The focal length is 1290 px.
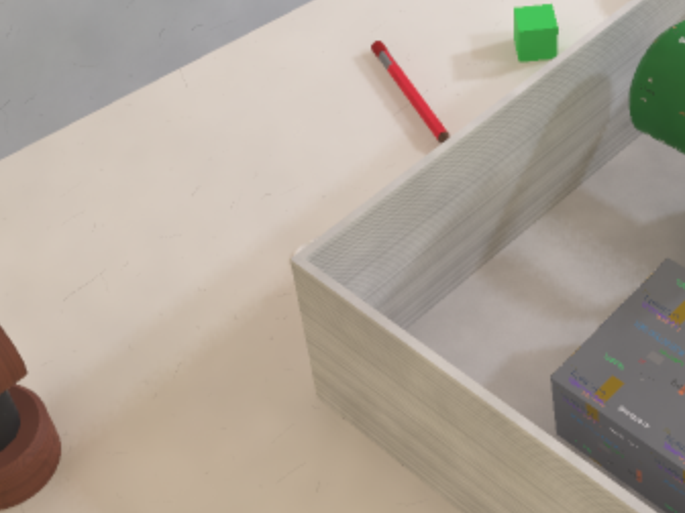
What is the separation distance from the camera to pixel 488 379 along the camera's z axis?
2.448 feet

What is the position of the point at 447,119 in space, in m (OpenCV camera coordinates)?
(0.074, -0.096, 0.908)

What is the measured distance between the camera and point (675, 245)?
0.802 m

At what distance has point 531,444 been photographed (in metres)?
0.584

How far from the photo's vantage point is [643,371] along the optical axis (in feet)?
2.169

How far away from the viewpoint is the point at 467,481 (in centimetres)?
66.2

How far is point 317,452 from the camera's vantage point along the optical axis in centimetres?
72.9

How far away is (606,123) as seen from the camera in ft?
2.715

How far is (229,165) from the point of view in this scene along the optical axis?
89.8 cm

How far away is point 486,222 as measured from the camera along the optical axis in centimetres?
78.2
